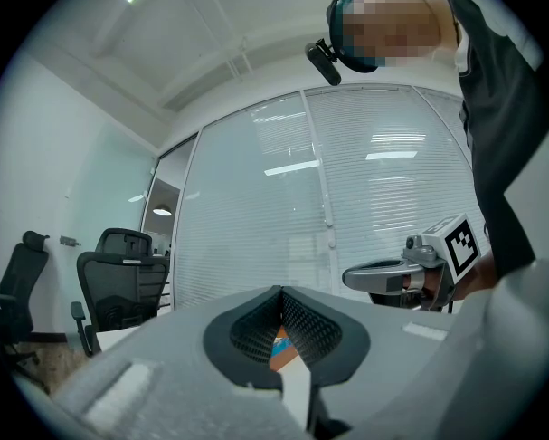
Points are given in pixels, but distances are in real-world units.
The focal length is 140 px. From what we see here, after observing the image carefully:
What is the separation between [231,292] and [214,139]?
50.45 inches

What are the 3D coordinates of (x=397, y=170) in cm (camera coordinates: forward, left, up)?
(57.9, -68.1, 27.8)

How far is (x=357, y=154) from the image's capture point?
0.676 metres

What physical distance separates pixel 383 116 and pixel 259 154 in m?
0.942

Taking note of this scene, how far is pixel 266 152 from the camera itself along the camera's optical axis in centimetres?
87.7

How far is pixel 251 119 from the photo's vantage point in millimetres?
1031

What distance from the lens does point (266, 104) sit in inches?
40.67

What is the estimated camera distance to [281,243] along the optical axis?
2.288 feet

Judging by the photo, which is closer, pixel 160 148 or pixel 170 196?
pixel 160 148

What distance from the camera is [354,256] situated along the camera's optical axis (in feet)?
1.870

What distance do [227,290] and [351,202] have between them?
84.5cm

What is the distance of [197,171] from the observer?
107.9 centimetres

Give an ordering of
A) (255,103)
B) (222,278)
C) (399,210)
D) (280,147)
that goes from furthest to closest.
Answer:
(255,103)
(280,147)
(222,278)
(399,210)

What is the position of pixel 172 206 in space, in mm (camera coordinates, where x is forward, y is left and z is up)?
(2268, 1954, 254)

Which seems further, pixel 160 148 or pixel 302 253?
pixel 160 148

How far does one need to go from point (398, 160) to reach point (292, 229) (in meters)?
0.741

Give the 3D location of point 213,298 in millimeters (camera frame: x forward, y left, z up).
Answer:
(752, 384, -493)

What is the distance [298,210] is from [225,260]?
52.2 centimetres

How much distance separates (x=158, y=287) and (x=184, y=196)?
0.752 m

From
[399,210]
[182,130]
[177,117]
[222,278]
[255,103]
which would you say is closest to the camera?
[399,210]

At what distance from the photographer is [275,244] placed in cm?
70.8

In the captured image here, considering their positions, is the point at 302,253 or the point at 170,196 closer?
the point at 302,253

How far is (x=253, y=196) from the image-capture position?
82.2 centimetres
